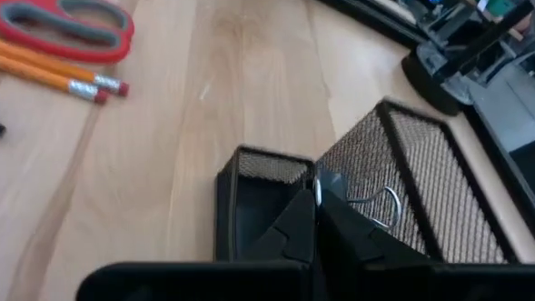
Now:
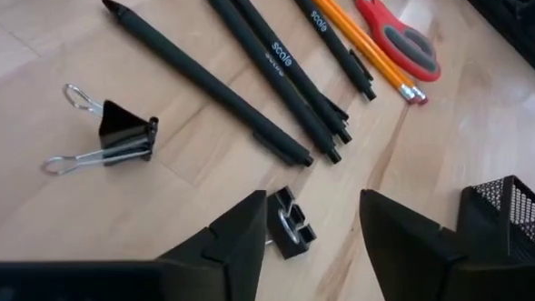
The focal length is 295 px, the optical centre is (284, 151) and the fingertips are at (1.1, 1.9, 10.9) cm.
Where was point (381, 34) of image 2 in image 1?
out of view
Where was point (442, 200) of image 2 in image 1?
[189, 201]
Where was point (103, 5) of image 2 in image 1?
out of view
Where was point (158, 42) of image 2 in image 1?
out of view
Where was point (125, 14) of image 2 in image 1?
out of view
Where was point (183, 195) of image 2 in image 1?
out of view
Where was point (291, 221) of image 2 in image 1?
out of view
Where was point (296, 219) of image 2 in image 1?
out of view
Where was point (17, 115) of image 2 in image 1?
out of view
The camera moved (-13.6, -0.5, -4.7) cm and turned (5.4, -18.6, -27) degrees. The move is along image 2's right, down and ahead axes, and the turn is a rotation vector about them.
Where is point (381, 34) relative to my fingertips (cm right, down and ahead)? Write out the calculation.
Same point in image 1: out of view, so can't triangulate
Depth by eye ≈ 25.4 cm
Right of the camera ≈ 8.5 cm
Down from the camera ≈ -10.2 cm
Offset = (right, down, depth) - fingertips = (8.5, -10.2, 25.4) - (1.1, 1.9, 10.9) = (7.4, -12.1, 14.5) cm
If I closed now, would that point be between the fingertips? no
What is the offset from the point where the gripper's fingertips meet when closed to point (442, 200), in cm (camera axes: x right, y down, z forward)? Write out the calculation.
Same point in image 1: (189, 201)
Lens distortion: small
Corrected for the turn = (189, 201) rotated by (-5.4, 18.6, 27) degrees = (266, 200)
Shift in x = 266 - 442 = -176 px
Pixels from centre = 266 - 284 = -18 px
Depth = (focal length × move right - pixels from centre × move ahead) / shift = (295 × (-13.6) - (-18) × (-4.7)) / (-176) = (-4012 - 84.6) / (-176) = -4096.6 / (-176) = 23.3 cm
Right of the camera ≈ 12.7 cm
Down from the camera ≈ 3.9 cm
Offset = (right, down, depth) - fingertips = (12.7, 3.9, 23.3) - (1.1, 1.9, 10.9) = (11.6, 2.0, 12.4) cm
If I closed now, would that point be between the fingertips? no
